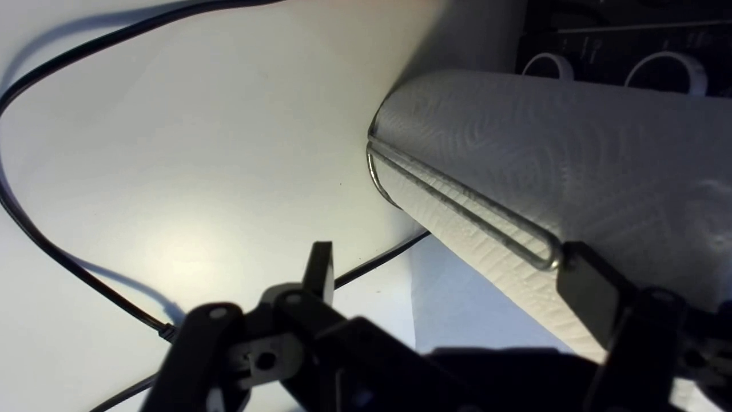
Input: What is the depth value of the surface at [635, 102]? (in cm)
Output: 16.6
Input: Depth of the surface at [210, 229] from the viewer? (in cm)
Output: 34.4
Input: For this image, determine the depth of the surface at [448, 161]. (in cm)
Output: 23.7
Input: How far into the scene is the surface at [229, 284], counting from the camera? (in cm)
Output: 36.5
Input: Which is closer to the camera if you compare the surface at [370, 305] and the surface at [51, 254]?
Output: surface at [51, 254]
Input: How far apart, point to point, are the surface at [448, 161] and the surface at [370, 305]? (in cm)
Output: 22.5
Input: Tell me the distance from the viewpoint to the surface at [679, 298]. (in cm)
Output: 11.4
